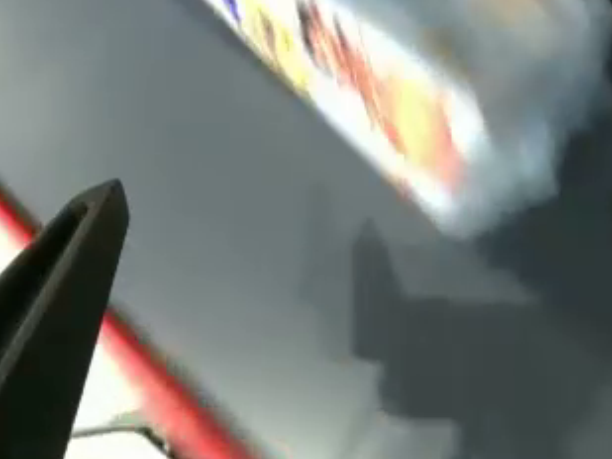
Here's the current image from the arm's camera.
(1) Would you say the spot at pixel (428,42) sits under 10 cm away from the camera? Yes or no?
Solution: No.
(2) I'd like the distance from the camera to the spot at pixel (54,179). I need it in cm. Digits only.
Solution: 33.9
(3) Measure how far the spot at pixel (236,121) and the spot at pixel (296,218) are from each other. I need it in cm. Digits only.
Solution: 6.2
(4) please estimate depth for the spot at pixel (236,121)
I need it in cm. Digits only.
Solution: 33.2
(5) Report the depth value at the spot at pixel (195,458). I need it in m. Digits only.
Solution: 0.292
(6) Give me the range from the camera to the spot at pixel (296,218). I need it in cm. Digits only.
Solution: 31.1
